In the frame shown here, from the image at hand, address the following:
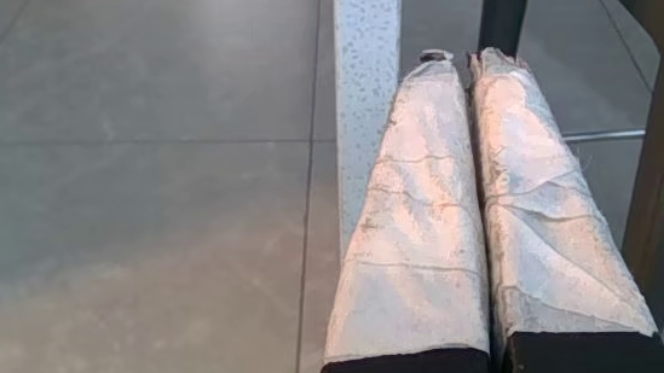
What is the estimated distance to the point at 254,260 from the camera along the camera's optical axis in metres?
1.081

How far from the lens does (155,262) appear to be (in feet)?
3.546

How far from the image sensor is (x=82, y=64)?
4.790 ft

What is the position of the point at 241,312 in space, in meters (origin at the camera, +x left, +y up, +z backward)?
(0.110, -0.155, -1.012)

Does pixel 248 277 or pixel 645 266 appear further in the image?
pixel 248 277

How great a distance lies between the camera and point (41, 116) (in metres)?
1.336

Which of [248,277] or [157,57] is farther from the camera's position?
[157,57]

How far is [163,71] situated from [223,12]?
0.764 ft

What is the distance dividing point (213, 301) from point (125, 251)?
158mm

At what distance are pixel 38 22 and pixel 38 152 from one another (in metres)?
0.434

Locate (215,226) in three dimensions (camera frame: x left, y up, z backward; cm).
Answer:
(15.9, -5.4, -113.2)

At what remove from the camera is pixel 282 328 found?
38.99 inches

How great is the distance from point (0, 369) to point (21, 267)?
0.163 m

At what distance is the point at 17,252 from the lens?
1098 mm

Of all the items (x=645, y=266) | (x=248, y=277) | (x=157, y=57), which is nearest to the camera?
(x=645, y=266)

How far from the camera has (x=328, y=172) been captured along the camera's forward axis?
121.7 cm

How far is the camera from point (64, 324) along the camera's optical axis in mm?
1006

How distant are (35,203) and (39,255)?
0.364ft

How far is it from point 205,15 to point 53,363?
83.9 cm

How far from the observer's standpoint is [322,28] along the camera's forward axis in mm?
1540

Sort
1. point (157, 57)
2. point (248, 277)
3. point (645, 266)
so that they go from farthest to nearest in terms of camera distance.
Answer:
1. point (157, 57)
2. point (248, 277)
3. point (645, 266)

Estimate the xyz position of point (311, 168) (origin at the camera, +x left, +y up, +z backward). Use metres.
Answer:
(0.028, 0.029, -1.221)
